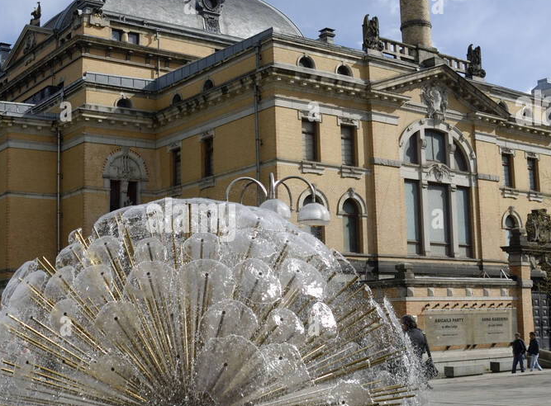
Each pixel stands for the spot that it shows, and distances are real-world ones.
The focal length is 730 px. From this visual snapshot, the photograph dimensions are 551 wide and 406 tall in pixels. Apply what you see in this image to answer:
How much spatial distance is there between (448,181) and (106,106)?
1749cm

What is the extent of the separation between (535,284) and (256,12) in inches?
1104

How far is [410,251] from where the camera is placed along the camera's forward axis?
115ft

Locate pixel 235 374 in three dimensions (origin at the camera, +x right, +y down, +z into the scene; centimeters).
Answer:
(-32, 137, 576)

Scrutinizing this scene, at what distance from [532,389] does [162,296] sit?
16039 millimetres

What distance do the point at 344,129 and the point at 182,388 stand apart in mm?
29264

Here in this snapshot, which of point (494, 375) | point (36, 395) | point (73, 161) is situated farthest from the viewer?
point (73, 161)

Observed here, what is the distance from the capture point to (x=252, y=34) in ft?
162

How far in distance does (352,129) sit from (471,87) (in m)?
7.72

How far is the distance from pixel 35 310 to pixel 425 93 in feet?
107

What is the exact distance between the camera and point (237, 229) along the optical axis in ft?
23.3

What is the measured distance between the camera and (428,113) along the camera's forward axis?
1465 inches

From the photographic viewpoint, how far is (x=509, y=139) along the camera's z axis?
4225cm

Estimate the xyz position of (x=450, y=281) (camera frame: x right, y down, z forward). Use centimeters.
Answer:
(650, 299, 2822)

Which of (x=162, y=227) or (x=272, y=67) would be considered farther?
(x=272, y=67)

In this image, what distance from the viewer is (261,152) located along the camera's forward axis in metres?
32.1

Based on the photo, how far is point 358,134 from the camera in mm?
34465

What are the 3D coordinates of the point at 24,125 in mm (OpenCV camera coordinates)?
(-12874, -4038, 36724)

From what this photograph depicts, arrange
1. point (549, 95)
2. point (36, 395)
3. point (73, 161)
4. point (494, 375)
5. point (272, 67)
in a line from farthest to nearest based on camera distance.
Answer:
point (549, 95) → point (73, 161) → point (272, 67) → point (494, 375) → point (36, 395)

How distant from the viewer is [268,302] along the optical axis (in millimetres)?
6200

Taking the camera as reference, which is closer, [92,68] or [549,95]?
[92,68]

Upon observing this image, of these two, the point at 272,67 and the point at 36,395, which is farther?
the point at 272,67

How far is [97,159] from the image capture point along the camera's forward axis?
120 ft
